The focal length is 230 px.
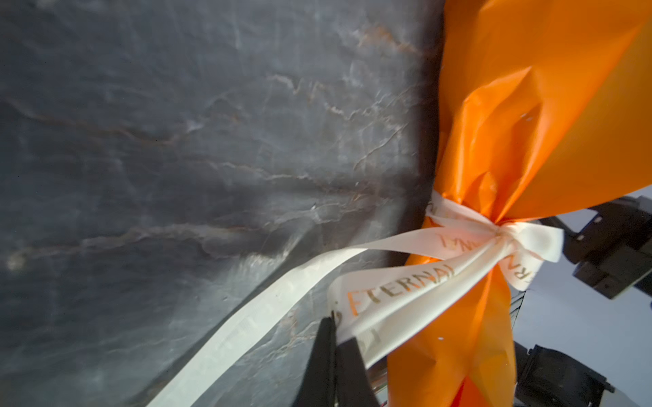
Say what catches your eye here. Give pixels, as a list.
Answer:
- ribbon (406, 282)

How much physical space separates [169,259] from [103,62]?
6.7 centimetres

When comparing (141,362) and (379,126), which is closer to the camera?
(141,362)

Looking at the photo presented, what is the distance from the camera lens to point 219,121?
93mm

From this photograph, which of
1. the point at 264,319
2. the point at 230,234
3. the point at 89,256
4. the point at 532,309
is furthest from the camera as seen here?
the point at 532,309

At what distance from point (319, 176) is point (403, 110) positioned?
3.02 inches

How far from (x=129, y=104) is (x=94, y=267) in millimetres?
55

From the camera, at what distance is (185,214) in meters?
0.094

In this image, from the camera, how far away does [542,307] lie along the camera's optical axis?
608mm

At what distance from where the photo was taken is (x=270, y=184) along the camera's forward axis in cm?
11.3

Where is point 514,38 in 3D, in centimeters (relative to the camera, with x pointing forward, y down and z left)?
(10.9, -7.2, -8.7)

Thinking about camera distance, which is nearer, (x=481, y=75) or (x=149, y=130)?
(x=149, y=130)

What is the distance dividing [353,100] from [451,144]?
6.7 cm

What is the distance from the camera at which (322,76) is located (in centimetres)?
11.5

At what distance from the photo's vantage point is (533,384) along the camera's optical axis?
34.6 centimetres

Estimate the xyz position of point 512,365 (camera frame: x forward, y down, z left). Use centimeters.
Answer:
(14.1, 9.5, -11.2)

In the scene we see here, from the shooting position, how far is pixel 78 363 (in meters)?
0.085

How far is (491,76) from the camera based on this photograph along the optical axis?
0.400ft
